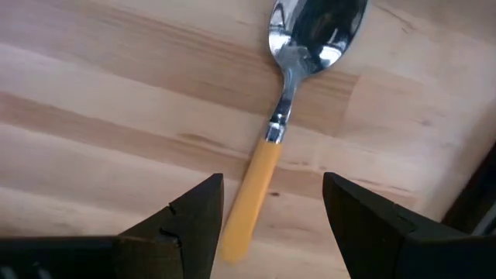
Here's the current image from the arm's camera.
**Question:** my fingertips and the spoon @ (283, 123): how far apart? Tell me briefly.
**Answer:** The straight-line distance between the gripper tips and the spoon @ (283, 123) is 5 cm.

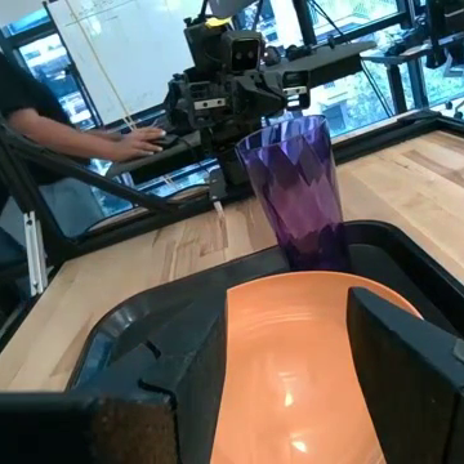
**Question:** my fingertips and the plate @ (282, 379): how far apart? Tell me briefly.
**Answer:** The straight-line distance between the gripper tips and the plate @ (282, 379) is 24 cm.

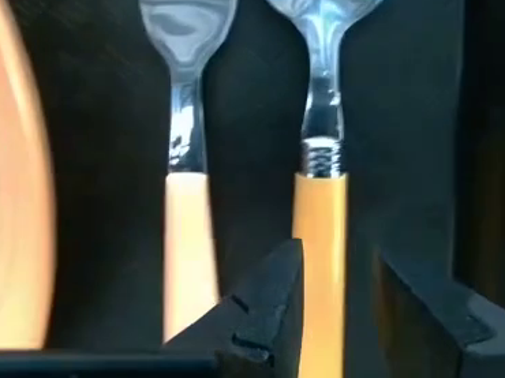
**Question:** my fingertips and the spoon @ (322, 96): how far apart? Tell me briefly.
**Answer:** The straight-line distance between the gripper tips and the spoon @ (322, 96) is 4 cm.

